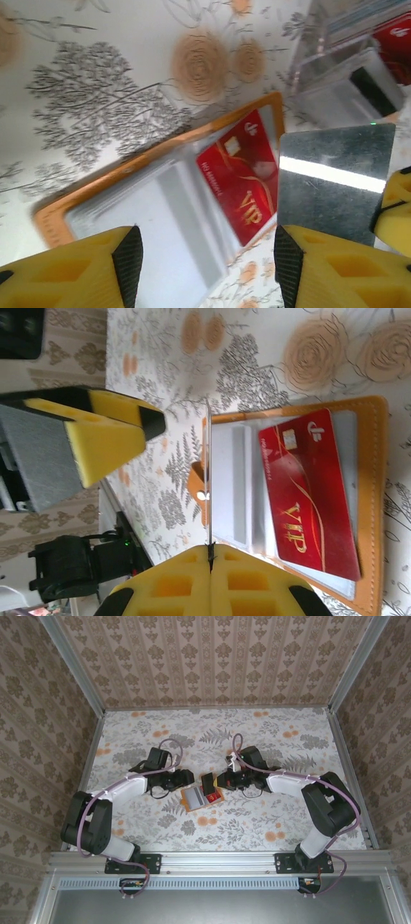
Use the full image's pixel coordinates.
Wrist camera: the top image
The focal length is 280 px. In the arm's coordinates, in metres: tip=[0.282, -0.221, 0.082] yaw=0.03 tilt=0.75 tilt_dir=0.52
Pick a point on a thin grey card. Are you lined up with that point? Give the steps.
Thin grey card: at (333, 180)
Spot straight below the gripper: (137, 197)
Gap right in the image ≈ 0.076 m
Gap up in the image ≈ 0.006 m
Image right, in the arm's axes = (cos(yaw), sin(yaw)) = (cos(0.03), sin(0.03)) = (1.000, 0.030)
Image up, in the arm's axes = (-sin(yaw), cos(yaw)) = (-0.030, 1.000)
Move = gap right × image right + gap up × image up = 0.076 × (1.000, 0.030) + 0.006 × (-0.030, 1.000) = (0.076, 0.008) m
Target = tip + move = (0.282, -0.221) + (0.076, 0.008) = (0.358, -0.213) m
Distance to move = √(0.076² + 0.008²) = 0.076 m
Lined up (within 0.02 m)? 0.076 ≥ 0.02, so no
